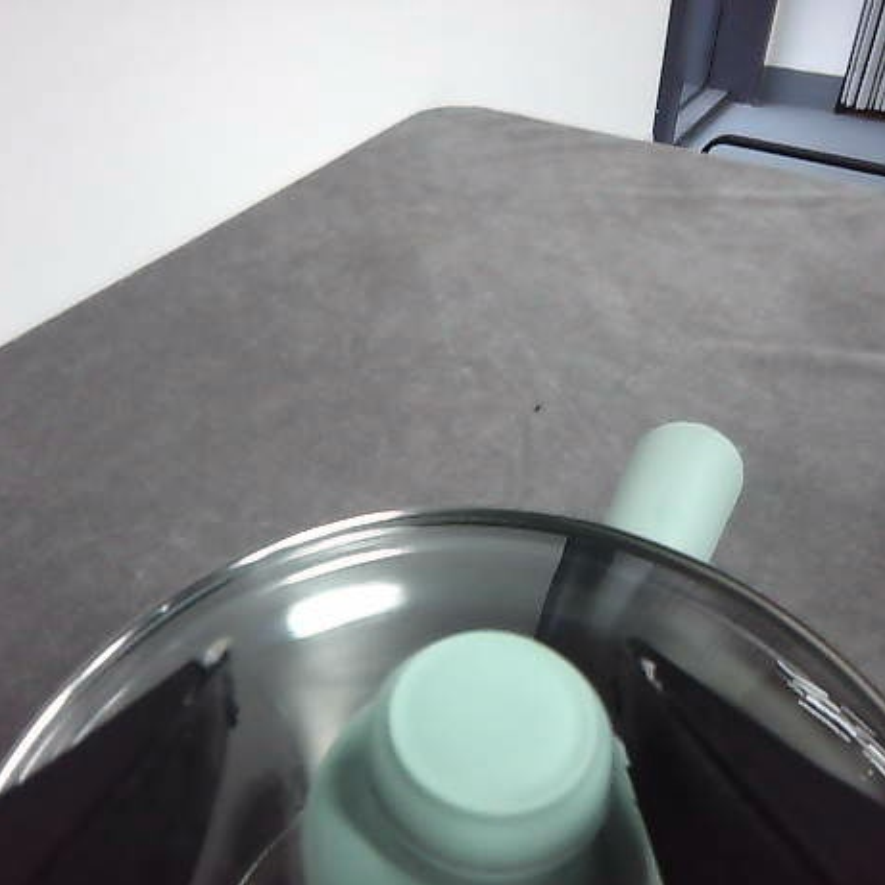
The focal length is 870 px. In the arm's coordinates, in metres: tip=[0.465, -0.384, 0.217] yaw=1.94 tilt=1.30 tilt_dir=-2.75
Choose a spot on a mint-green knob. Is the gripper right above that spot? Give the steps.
Mint-green knob: pixel (492, 738)
Spot straight below the gripper: (431, 671)
Offset right in the image ≈ 0.007 m
Offset up in the image ≈ -0.012 m
Image right, in the arm's axes = (cos(yaw), sin(yaw)) = (cos(1.94), sin(1.94)) = (-0.361, 0.933)
Image up, in the arm's axes = (-sin(yaw), cos(yaw)) = (-0.933, -0.361)
Move = offset right × image right + offset up × image up = 0.007 × (-0.361, 0.933) + (-0.012) × (-0.933, -0.361) = (0.009, 0.011) m
Target = tip + move = (0.465, -0.384) + (0.009, 0.011) = (0.474, -0.373) m
Length of the move = √(0.009² + 0.011²) = 0.014 m
Lined up (within 0.02 m)? 0.014 < 0.02, so yes
